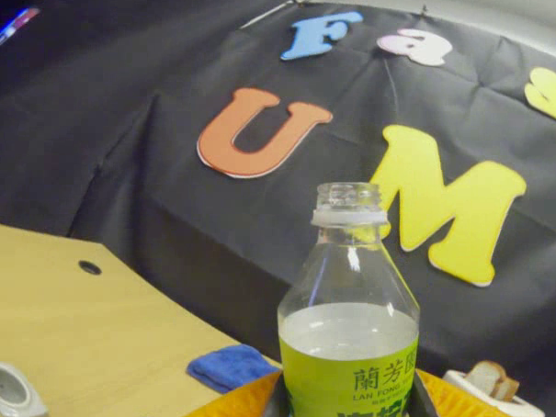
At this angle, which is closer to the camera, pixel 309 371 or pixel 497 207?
pixel 309 371

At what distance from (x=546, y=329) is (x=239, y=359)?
58.3cm

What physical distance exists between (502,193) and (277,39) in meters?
1.042

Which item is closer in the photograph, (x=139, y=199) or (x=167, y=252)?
(x=167, y=252)

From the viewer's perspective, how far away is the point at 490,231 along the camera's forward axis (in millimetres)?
482

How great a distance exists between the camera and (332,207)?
116 millimetres

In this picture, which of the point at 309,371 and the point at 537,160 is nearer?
the point at 309,371

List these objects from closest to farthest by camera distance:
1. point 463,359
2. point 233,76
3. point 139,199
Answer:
1. point 463,359
2. point 139,199
3. point 233,76

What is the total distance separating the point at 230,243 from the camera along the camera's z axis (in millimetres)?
656

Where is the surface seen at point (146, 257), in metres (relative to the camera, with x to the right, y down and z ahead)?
(-0.364, 0.134, 0.741)

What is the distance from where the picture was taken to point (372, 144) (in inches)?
26.00

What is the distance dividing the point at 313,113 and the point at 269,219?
0.355 meters

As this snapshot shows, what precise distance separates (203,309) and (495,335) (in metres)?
0.626

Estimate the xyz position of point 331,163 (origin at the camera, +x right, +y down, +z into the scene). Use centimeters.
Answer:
(11.9, -11.8, 67.4)

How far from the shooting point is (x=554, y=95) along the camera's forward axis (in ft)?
1.917

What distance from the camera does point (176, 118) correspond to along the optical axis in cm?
91.3

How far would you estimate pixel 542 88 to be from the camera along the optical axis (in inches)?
24.00

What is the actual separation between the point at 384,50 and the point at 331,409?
1073 mm

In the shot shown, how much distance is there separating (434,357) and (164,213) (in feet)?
2.431

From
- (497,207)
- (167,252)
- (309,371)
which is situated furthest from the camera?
(167,252)

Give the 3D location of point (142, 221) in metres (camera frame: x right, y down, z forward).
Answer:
(-0.391, 0.030, 0.786)

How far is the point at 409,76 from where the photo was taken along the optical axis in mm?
740

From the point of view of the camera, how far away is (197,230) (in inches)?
27.53
